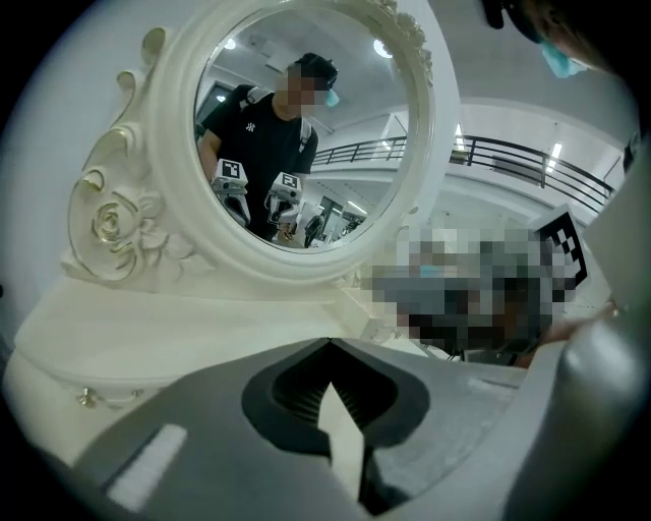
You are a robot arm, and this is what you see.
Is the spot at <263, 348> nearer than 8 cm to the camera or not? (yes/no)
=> no
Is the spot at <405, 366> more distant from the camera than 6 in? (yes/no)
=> no
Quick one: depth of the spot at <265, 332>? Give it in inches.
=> 7.8 in
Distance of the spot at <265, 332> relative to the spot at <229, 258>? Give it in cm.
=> 11.3 cm
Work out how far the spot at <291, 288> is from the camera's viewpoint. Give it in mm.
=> 275 mm
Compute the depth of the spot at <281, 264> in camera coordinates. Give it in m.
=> 0.229 m
